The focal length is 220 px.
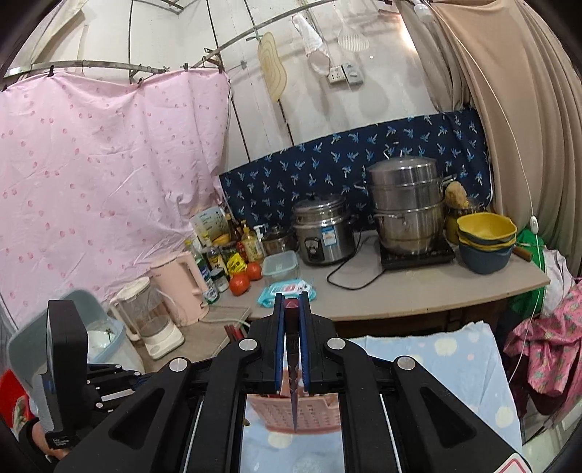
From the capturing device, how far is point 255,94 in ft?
3.526

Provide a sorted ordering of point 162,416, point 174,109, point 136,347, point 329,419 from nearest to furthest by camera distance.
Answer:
point 162,416 < point 329,419 < point 136,347 < point 174,109

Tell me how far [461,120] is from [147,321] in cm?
150.0

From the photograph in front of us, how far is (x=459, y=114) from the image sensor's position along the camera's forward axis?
693 mm

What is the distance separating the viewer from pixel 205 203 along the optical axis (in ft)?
3.873

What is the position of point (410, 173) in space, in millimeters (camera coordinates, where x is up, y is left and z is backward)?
(214, -358, -595)

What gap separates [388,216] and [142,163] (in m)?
0.997

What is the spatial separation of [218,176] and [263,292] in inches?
31.33

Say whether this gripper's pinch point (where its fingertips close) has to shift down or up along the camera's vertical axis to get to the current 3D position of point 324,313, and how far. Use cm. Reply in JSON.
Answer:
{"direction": "down", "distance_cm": 16.9}

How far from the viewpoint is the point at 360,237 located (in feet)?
3.646

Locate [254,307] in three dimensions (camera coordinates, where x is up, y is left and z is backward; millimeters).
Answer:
(-225, 137, -775)

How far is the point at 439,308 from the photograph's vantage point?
1.664 ft

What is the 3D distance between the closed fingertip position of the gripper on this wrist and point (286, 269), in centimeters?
72.6

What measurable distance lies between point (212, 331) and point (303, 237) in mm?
499

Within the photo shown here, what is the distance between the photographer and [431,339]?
442 mm

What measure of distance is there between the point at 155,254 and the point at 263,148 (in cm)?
80.8

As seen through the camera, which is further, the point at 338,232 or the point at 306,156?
the point at 306,156

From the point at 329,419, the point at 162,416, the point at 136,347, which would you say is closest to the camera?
the point at 162,416

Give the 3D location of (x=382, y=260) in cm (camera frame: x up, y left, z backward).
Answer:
(-5.8, -31.9, -75.7)

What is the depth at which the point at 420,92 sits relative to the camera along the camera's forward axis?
2.669 ft

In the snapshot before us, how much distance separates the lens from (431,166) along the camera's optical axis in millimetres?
586

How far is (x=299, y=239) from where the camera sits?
0.932 m

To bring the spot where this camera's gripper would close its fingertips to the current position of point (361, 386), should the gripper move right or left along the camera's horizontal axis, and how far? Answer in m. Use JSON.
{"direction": "right", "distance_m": 0.019}

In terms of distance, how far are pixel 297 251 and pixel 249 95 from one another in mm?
942

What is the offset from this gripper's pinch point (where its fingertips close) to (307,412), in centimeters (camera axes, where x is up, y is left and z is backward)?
(-23.2, -2.2, -15.9)

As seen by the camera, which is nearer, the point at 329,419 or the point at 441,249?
the point at 329,419

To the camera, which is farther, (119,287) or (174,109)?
(174,109)
